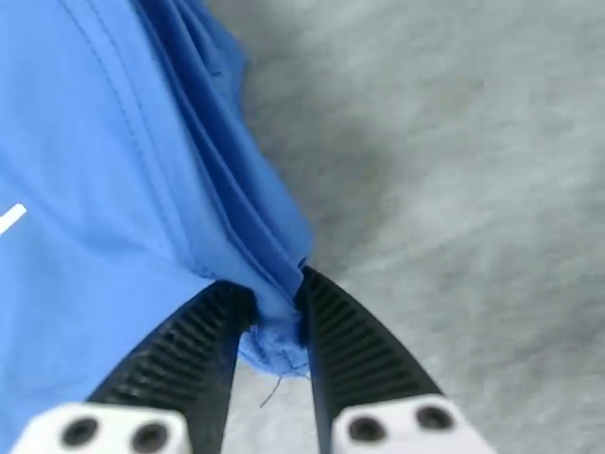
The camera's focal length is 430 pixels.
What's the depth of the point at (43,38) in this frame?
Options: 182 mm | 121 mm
121 mm
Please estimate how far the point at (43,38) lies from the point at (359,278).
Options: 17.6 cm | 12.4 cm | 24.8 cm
12.4 cm
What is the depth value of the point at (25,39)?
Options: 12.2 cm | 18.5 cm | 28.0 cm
12.2 cm
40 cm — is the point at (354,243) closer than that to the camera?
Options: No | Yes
Yes
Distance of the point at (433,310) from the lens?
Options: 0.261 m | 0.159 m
0.159 m
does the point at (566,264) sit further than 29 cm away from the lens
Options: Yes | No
No
